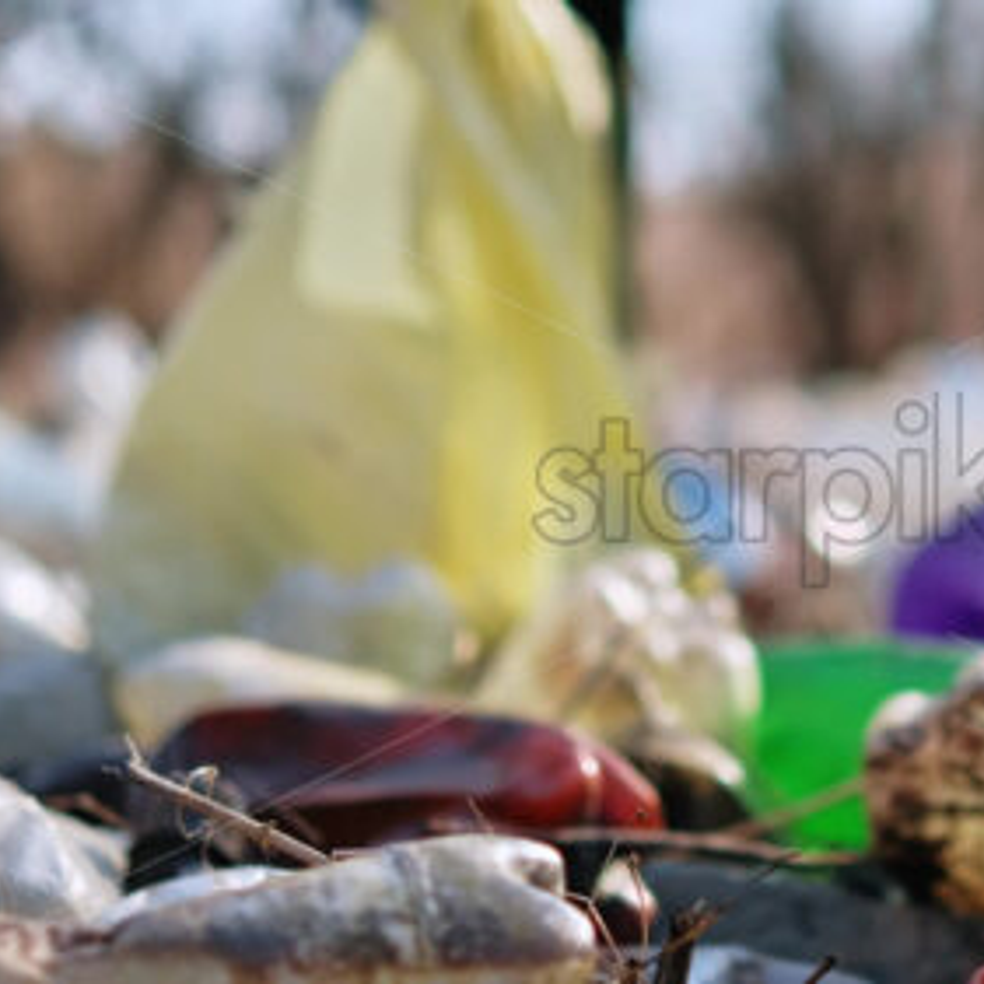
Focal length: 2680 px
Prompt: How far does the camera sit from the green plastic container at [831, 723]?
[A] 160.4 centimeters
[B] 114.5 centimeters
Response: B

